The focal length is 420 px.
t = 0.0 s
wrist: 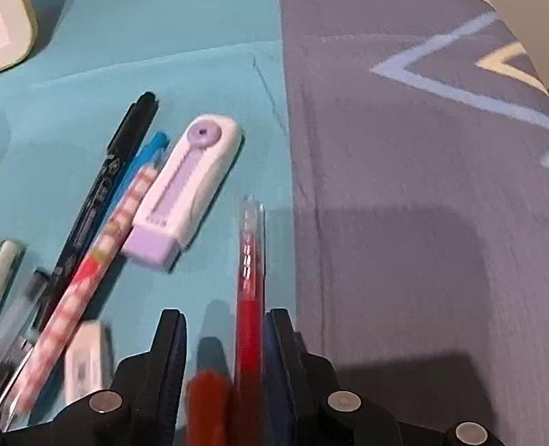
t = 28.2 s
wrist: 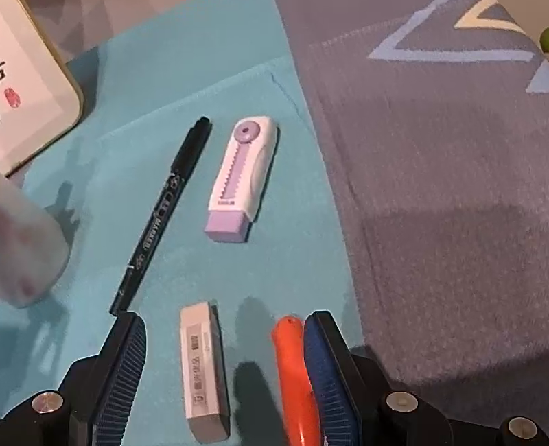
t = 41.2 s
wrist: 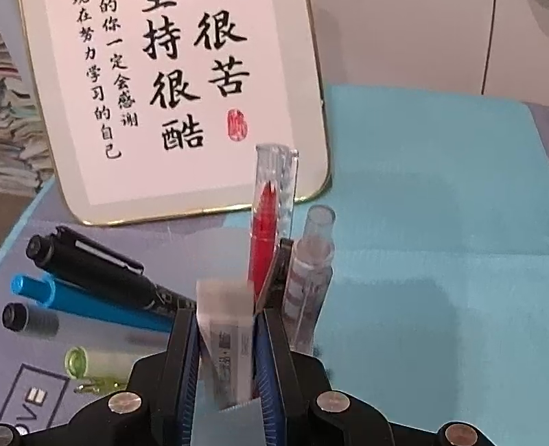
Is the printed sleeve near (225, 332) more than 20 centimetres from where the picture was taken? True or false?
false
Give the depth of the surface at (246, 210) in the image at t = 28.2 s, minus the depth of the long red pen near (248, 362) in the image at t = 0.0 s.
7.0 centimetres
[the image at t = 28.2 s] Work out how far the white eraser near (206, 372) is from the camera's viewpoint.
17.4 centimetres
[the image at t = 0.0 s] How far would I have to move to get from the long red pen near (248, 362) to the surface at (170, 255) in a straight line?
5.3 centimetres
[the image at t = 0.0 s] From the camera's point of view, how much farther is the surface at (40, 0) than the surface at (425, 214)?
16.2 centimetres
